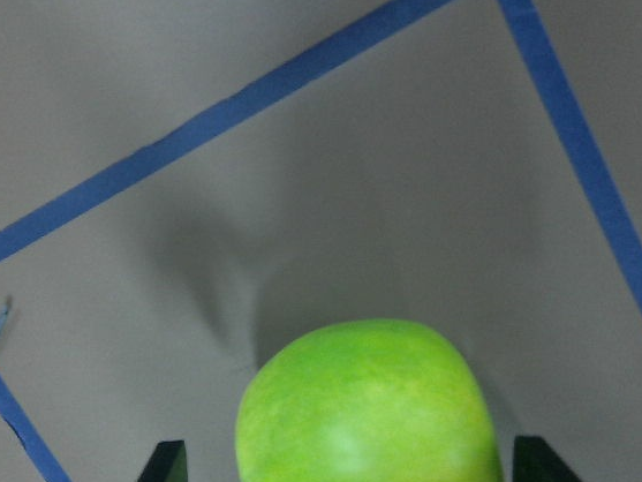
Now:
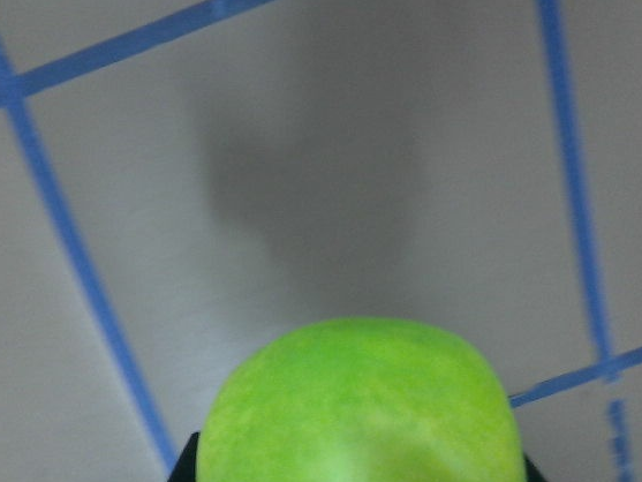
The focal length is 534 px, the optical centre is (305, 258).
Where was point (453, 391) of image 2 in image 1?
moved
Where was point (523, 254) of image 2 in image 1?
out of view
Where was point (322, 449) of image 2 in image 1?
moved
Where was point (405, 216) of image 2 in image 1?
out of view
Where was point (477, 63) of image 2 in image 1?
out of view
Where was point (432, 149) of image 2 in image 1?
out of view
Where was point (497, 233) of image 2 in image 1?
out of view
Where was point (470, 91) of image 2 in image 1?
out of view
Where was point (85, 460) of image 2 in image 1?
out of view
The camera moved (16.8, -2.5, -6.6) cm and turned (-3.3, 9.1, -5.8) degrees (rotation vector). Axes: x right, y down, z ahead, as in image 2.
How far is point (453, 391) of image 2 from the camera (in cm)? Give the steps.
Same point in image 1: it moved, so can't triangulate
Depth by eye ≈ 11.8 cm
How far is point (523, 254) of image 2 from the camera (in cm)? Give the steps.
Same point in image 1: out of view, so can't triangulate
Depth by eye ≈ 27.1 cm
